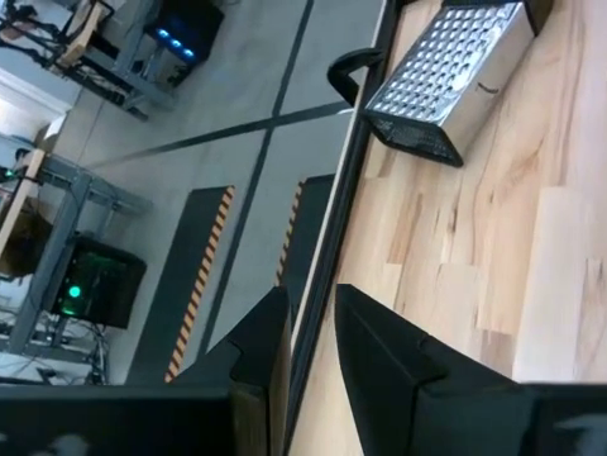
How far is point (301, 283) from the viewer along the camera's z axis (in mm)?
1741

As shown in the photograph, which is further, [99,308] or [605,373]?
[99,308]

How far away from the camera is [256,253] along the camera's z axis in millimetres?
2056

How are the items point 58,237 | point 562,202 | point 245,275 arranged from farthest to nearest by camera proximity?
point 58,237
point 245,275
point 562,202

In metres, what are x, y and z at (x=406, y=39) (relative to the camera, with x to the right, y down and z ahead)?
(0.153, -0.282, 0.628)

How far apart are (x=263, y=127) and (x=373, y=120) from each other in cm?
198.4

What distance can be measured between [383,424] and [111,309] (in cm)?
295.6

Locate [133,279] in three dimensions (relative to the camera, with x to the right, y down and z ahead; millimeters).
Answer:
(-1184, 356, 2756)

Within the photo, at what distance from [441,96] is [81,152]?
5.227 m

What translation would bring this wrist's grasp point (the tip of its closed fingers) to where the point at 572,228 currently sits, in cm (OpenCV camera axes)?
(24.6, -1.9, 28.6)

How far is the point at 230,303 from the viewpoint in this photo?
2.050 m

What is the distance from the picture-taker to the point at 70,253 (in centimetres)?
251.5

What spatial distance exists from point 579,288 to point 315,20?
97.75 inches

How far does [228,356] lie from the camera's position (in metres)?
0.066

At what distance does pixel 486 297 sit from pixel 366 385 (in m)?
0.386

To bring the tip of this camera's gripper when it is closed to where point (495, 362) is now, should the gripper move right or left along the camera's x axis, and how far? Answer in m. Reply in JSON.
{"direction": "right", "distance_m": 0.178}

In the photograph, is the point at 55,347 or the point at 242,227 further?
the point at 55,347

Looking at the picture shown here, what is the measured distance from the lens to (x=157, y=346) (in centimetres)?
236.3

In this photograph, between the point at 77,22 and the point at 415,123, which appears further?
the point at 77,22

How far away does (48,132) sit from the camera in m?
4.403

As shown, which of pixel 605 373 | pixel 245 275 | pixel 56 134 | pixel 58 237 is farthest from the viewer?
pixel 56 134

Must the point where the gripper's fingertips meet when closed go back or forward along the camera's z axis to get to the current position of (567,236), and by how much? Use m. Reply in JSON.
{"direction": "forward", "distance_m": 0.287}

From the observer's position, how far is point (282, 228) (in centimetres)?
199.0

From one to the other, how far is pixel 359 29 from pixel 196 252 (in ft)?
5.003

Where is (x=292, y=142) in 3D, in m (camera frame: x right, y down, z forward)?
(-0.062, -0.451, 2.177)

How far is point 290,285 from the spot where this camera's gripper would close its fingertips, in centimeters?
169.2

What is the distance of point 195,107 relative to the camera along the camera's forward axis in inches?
126.04
